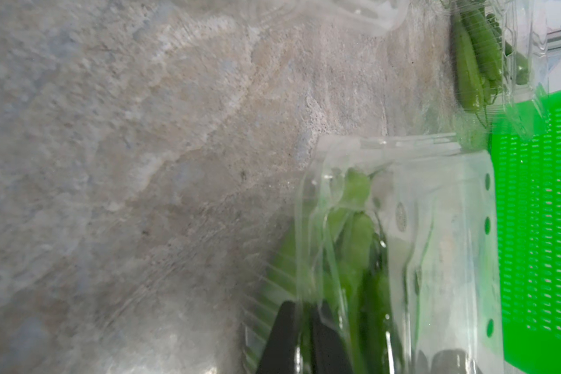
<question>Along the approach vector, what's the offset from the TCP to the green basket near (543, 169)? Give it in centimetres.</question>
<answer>Something like 23.8cm.</answer>
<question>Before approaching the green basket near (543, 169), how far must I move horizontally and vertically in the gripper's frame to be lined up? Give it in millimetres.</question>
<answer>Move 285mm right and 93mm down.</answer>
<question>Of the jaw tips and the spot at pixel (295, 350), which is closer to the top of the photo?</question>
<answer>The jaw tips are nearer the top of the photo than the spot at pixel (295, 350).</answer>
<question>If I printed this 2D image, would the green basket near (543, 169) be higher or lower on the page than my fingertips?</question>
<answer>In the 2D image, the green basket near (543, 169) appears higher than the fingertips.</answer>
